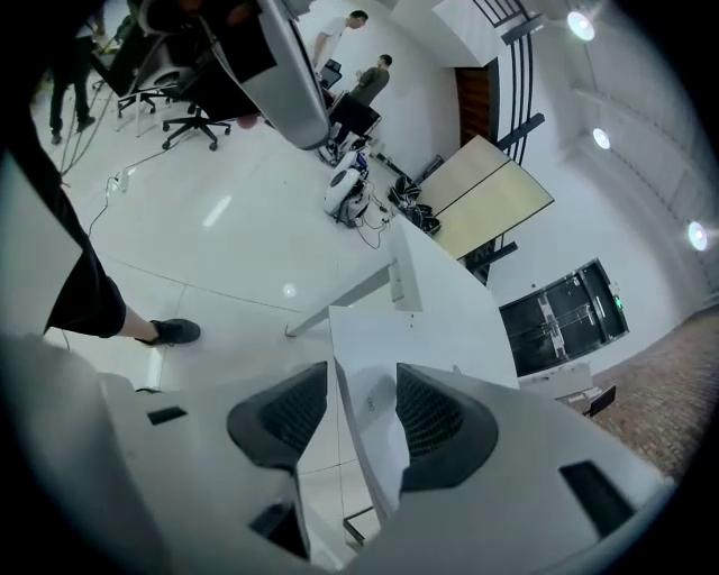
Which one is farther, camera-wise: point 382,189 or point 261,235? point 382,189
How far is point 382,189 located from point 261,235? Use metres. 2.29 meters
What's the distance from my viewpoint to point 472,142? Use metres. 2.04 meters
